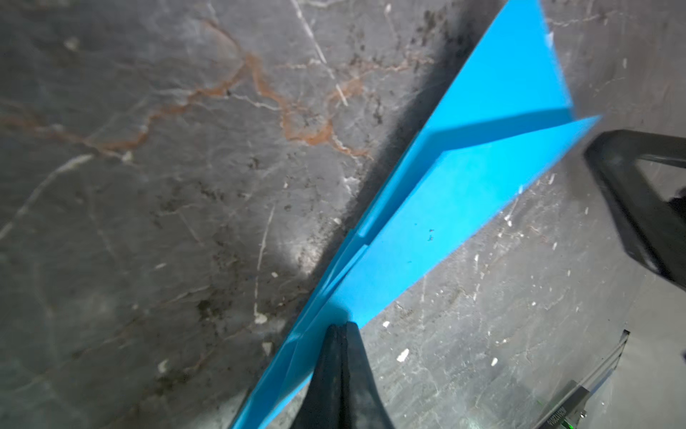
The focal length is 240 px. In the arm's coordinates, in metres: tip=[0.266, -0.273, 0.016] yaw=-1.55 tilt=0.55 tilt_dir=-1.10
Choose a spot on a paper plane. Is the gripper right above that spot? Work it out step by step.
Paper plane: pixel (463, 193)
Where the gripper would land: (333, 332)
Offset right in the image ≈ 0.059 m
Offset up in the image ≈ 0.051 m
Image right, in the arm's axes = (cos(yaw), sin(yaw)) = (cos(-1.55), sin(-1.55)) = (0.021, -1.000)
Image up, in the arm's axes = (-sin(yaw), cos(yaw)) = (1.000, 0.021)
Move = offset right × image right + offset up × image up = 0.059 × (0.021, -1.000) + 0.051 × (1.000, 0.021) = (0.052, -0.058) m
Target = tip + move = (0.266, -0.273) + (0.052, -0.058) = (0.318, -0.331) m
Distance to move = √(0.052² + (-0.058)²) = 0.078 m
Lined up (within 0.02 m)? 0.078 ≥ 0.02, so no
